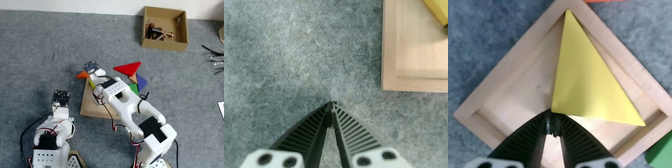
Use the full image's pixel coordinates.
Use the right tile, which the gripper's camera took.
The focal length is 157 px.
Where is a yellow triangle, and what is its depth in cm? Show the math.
Position in the image: (587, 77)
Edges: (552, 103), (607, 67)
Apparent size = √((607 − 552)² + (103 − 67)²) = 66 px
True size ≈ 4.6 cm
Depth = focal length × true size / apparent size = 157 × 4.6 / 66 = 10.9 cm
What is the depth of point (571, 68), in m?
0.107
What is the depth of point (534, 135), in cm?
9.4
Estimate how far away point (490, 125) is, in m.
0.123
